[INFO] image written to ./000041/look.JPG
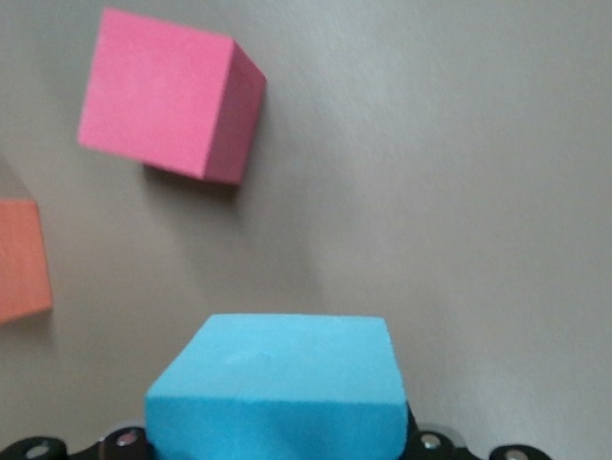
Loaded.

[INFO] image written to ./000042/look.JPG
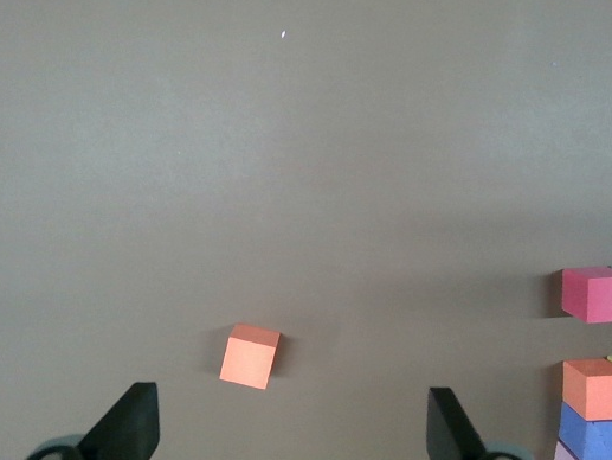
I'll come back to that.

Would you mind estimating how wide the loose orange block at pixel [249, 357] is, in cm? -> Approx. 6.4 cm
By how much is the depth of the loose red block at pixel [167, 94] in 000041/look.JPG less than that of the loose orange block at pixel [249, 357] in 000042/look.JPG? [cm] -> 39.9 cm
